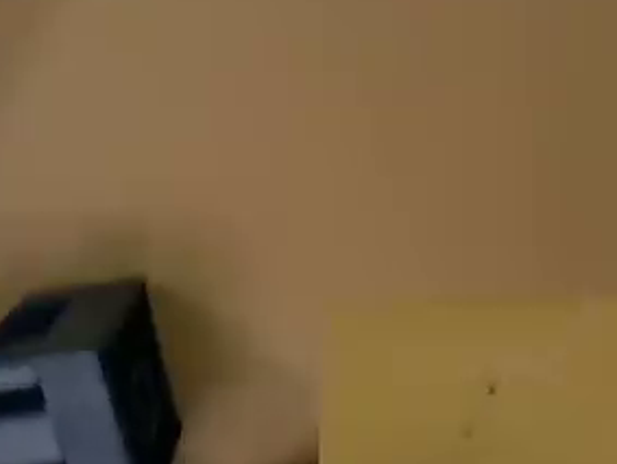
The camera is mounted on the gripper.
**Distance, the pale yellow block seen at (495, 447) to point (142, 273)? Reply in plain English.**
The real-world distance between the pale yellow block seen at (495, 447) and point (142, 273) is approximately 8.8 cm.

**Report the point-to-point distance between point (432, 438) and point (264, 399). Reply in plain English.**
Between point (432, 438) and point (264, 399), the distance is 8.0 cm.

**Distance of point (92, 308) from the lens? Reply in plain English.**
From the viewpoint of this photo, point (92, 308) is 14.2 cm away.

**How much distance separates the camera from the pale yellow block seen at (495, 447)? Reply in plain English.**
The pale yellow block seen at (495, 447) appears at a camera distance of 7.4 cm.

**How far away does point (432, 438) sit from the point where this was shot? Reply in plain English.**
The scene depth at point (432, 438) is 7.6 cm.

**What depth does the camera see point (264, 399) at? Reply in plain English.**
From the lens, point (264, 399) is about 15.3 cm away.

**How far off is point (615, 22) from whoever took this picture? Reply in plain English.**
Measured from the camera, point (615, 22) is 12.9 cm away.

